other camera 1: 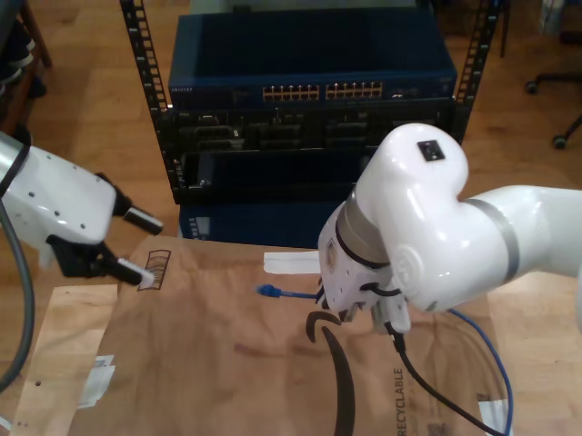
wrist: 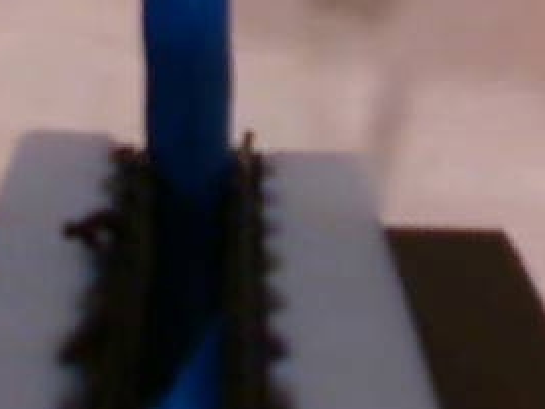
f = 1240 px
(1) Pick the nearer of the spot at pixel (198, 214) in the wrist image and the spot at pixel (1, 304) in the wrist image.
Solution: the spot at pixel (1, 304) in the wrist image
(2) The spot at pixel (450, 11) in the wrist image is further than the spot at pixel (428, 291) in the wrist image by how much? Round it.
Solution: approx. 16 cm
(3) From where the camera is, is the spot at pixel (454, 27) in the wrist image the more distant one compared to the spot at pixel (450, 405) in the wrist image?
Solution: yes
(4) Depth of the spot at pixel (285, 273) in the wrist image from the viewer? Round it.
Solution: approx. 9 cm
